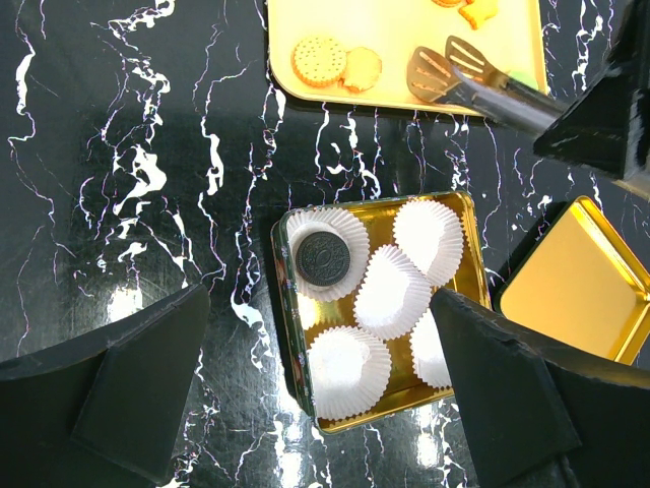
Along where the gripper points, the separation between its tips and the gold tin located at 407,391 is 4.1 cm.
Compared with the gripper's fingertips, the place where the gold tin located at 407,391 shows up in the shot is lower.
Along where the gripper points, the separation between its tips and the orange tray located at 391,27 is 34.0 cm.
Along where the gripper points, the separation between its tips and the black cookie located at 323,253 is 12.9 cm.
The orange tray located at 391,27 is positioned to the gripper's right.
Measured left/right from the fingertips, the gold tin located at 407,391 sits 7.0 cm right.
